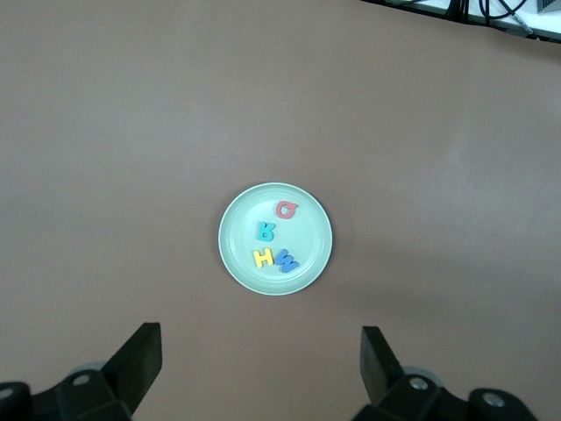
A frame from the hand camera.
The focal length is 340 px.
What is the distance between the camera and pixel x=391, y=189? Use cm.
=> 61.0 centimetres
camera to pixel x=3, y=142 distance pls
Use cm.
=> 62.0 centimetres
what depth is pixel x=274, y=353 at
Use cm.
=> 63.6 centimetres
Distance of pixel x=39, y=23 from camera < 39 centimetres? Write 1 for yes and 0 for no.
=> 0
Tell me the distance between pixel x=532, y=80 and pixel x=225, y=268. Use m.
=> 0.640 metres
